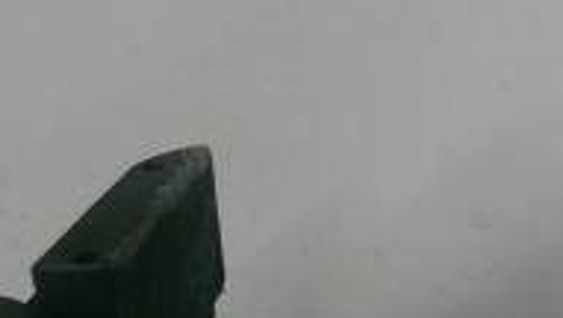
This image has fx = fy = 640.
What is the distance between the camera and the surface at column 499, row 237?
approximately 5.0 in
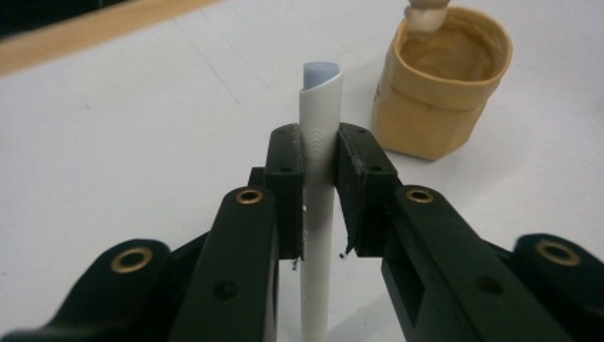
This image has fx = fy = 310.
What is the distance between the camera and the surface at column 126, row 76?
approximately 11.1 in
